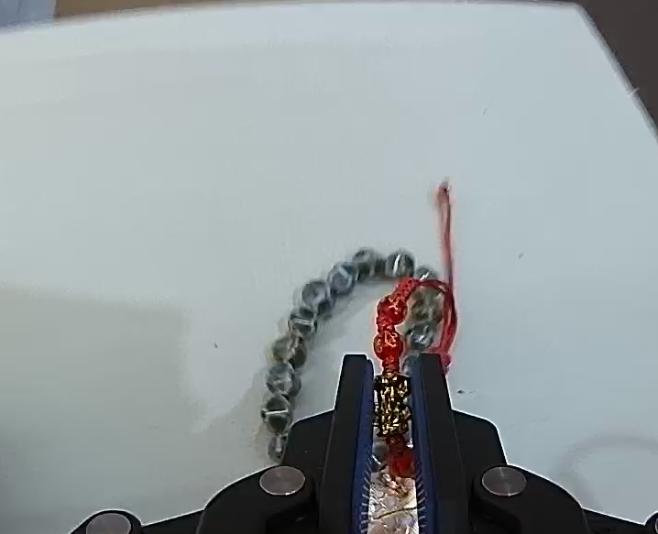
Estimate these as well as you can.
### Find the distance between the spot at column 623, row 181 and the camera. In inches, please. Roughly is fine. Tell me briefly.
The camera sees the spot at column 623, row 181 at a depth of 9 inches.

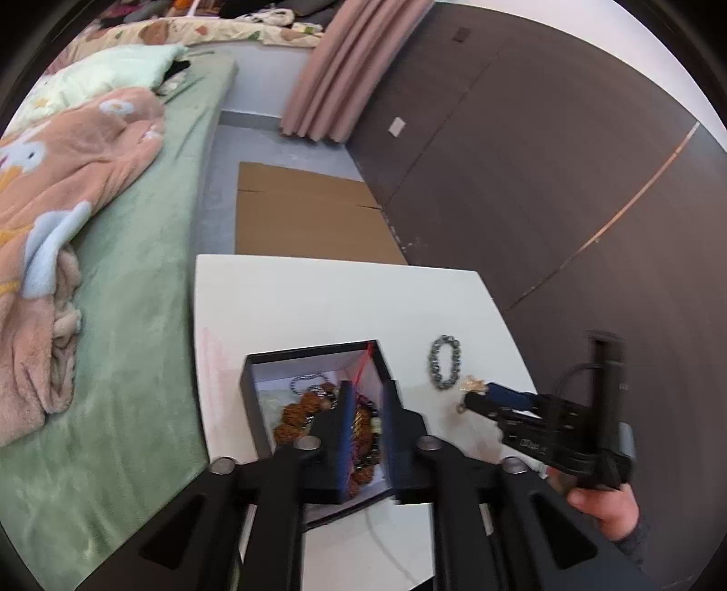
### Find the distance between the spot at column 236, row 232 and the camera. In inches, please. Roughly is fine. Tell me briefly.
The camera sees the spot at column 236, row 232 at a depth of 34 inches.

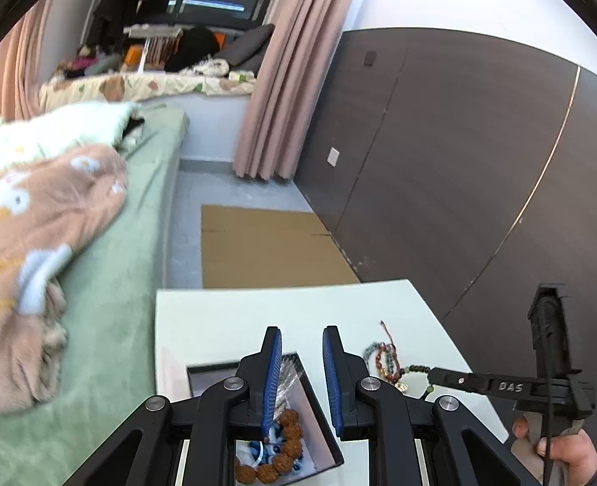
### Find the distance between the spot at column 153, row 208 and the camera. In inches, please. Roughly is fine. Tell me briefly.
The camera sees the spot at column 153, row 208 at a depth of 19 inches.

